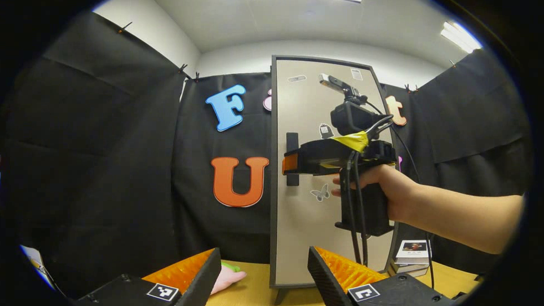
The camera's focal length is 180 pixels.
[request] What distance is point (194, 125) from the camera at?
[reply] Around 98.5 cm.
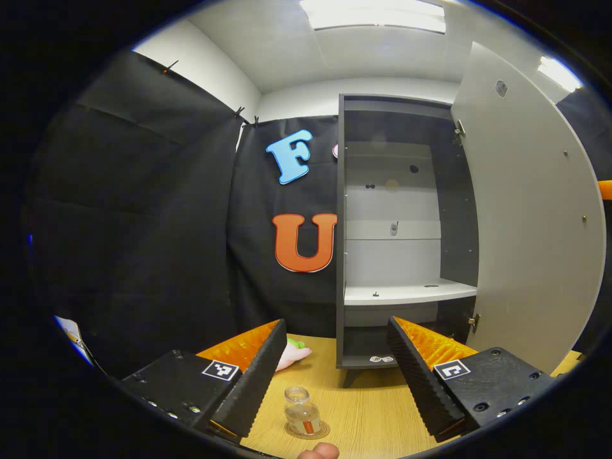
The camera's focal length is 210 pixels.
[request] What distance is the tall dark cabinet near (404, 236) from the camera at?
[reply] Around 64.3 cm.
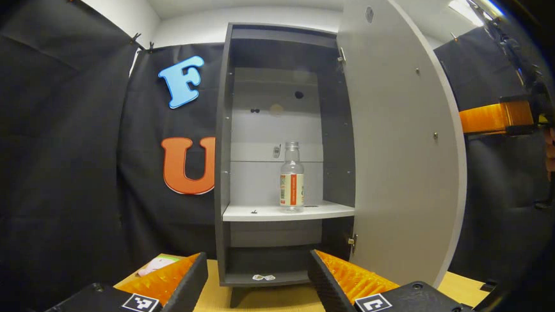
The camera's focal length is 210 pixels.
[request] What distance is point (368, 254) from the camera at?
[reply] Around 39.7 cm.
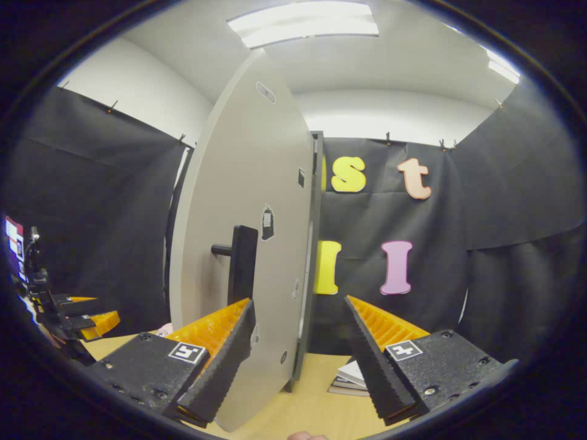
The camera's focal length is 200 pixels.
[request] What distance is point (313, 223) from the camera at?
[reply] Around 45.3 cm.
